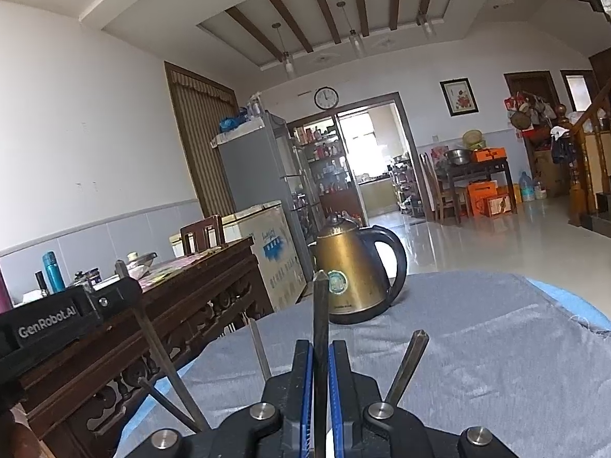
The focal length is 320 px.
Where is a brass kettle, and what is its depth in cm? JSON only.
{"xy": [361, 289], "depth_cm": 65.2}
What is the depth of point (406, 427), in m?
0.071
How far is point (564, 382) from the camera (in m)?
0.286
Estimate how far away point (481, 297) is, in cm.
58.5
